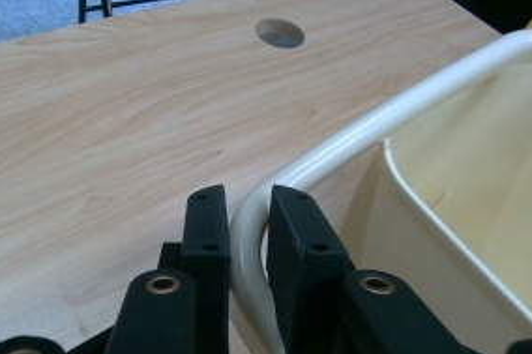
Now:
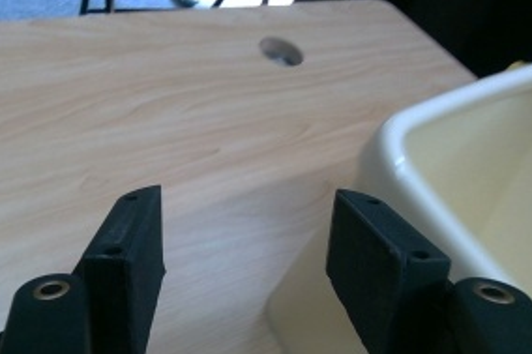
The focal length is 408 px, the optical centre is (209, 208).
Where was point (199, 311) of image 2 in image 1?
hidden
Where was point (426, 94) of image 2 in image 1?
[442, 57]
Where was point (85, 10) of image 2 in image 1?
[83, 9]
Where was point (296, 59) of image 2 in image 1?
[298, 38]
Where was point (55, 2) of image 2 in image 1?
[54, 4]
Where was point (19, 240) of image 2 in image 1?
[28, 273]
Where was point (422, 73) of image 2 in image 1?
[436, 35]
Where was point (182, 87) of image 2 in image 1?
[179, 87]
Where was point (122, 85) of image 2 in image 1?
[117, 94]
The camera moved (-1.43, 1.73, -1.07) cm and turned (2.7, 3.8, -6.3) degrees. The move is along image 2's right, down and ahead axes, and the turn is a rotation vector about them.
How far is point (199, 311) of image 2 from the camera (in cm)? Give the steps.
Same point in image 1: hidden, so can't triangulate
Depth ≈ 24.2 cm
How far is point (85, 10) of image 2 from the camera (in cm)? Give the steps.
Same point in image 1: (83, 9)
Lens distortion: small
Without the rotation = (83, 9) rotated by (-2.7, -3.8, 6.3) degrees = (78, 14)
Shift in x = 78 − 85 = -7 px, too small to triangulate
Depth ≈ 114.5 cm
